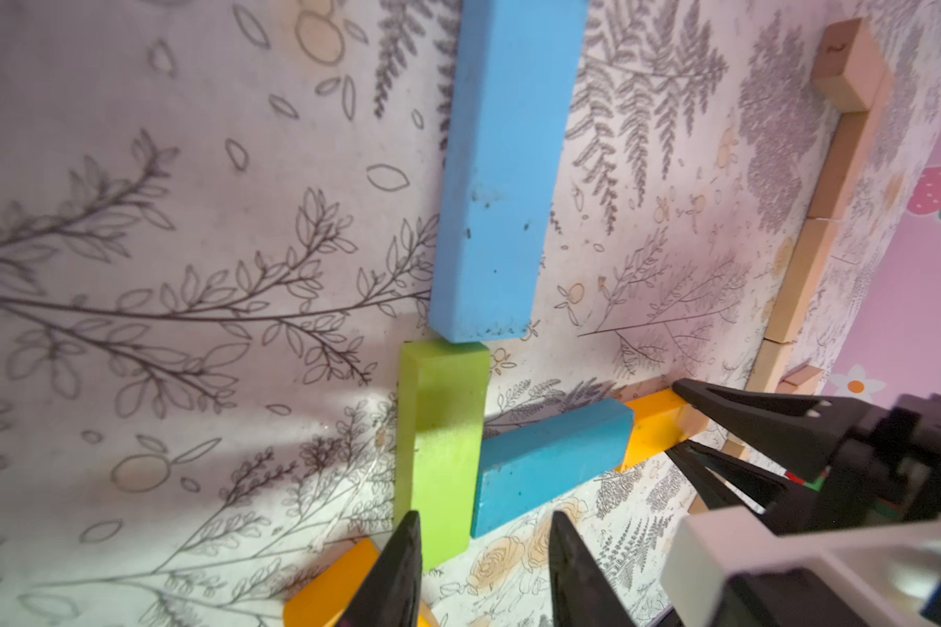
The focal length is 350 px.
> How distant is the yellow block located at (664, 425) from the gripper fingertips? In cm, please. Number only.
13.5
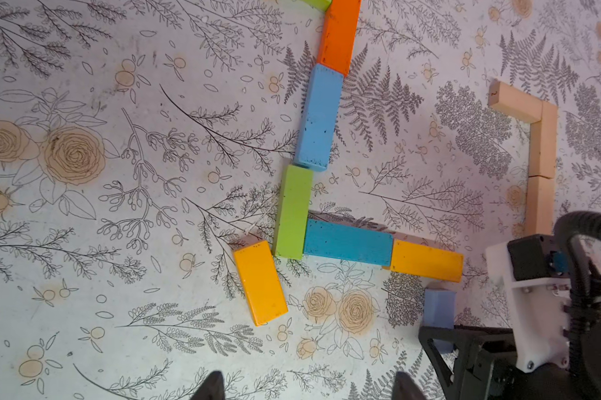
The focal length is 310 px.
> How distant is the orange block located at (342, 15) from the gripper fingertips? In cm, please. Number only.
29.2
